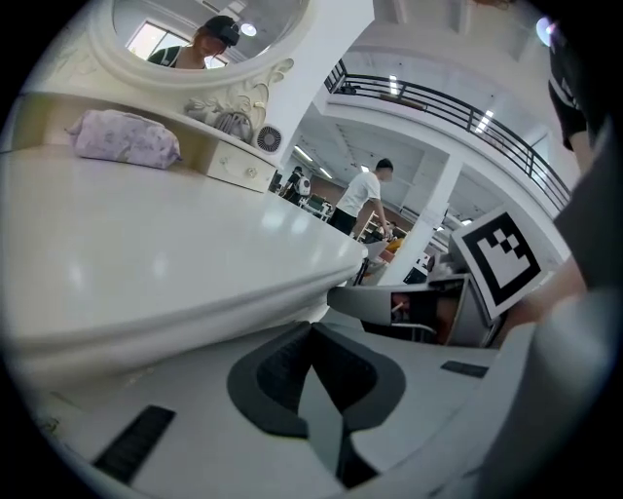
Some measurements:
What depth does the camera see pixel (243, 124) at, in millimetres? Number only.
251
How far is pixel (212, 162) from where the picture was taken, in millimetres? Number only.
234
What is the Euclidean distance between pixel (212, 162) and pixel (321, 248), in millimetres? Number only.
271
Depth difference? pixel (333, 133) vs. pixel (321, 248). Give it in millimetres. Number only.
2601
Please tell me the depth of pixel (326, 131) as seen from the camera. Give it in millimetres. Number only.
2905
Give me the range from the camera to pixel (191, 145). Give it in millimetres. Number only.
191
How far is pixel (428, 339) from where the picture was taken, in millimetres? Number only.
84
